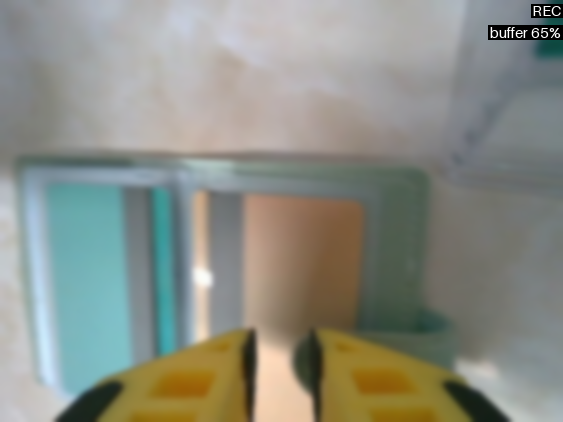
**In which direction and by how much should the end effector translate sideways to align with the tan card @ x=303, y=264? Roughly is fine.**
7mm to the right

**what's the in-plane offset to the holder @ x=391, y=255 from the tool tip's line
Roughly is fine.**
32mm to the right, 17mm up

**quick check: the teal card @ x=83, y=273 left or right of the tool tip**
Left

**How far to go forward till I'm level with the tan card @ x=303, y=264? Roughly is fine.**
23mm

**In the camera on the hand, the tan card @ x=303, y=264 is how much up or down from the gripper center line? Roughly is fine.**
10mm up

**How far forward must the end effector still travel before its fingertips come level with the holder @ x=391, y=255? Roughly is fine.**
18mm

